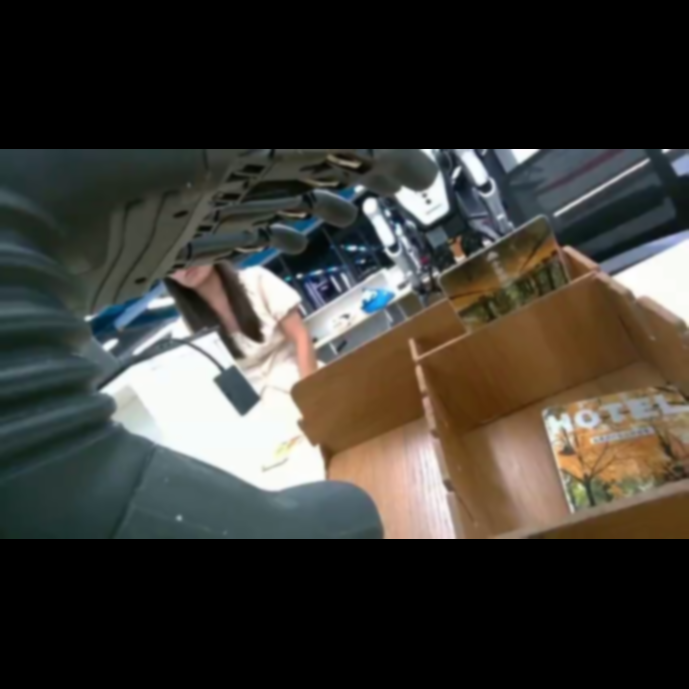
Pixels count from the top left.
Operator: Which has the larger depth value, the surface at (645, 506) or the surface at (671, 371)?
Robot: the surface at (671, 371)
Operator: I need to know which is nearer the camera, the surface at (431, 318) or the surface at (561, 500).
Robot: the surface at (561, 500)
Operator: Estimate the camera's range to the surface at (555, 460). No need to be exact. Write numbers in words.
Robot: sixteen centimetres
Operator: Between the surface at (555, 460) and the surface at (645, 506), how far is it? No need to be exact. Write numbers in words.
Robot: seven centimetres
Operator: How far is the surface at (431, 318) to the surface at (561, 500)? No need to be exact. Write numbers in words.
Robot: eleven centimetres
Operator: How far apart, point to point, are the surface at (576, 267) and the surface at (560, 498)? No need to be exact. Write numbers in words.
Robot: eleven centimetres
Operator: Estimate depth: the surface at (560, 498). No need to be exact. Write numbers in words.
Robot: fifteen centimetres
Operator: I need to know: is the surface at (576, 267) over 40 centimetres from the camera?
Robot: no
